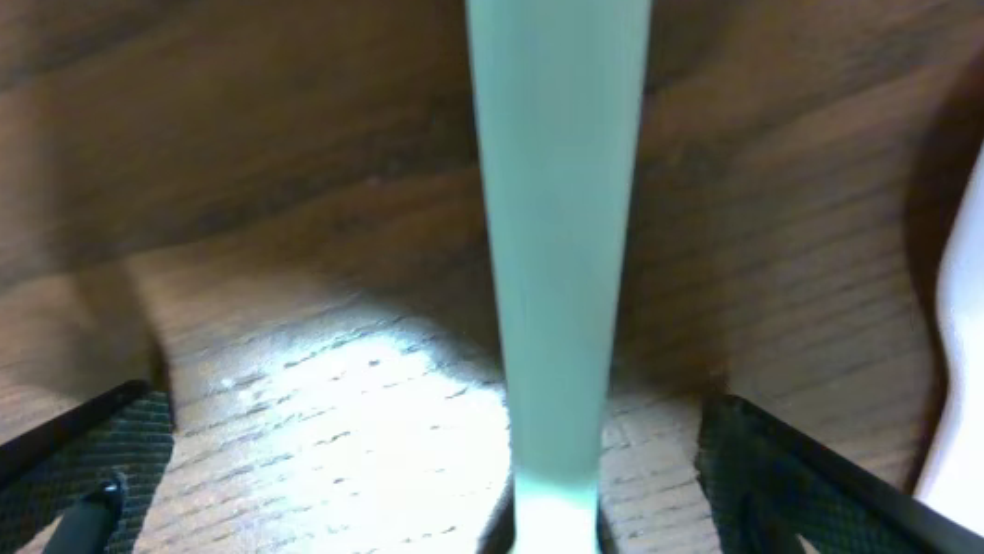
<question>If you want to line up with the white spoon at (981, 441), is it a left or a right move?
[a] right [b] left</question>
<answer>a</answer>
